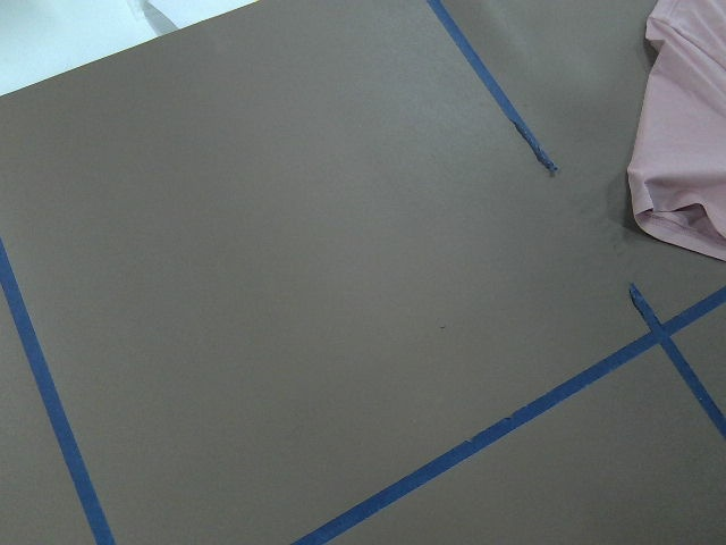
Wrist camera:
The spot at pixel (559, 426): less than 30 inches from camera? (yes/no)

Yes

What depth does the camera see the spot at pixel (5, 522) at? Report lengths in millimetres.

It's roughly 328 millimetres from the lens.

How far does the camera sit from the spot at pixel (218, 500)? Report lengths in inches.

13.4 inches from the camera.

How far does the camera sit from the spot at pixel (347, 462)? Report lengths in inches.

Around 13.9 inches.

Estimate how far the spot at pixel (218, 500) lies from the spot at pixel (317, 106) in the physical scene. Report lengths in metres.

Estimated: 0.303 metres.

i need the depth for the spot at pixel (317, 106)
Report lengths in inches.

Around 17.0 inches.

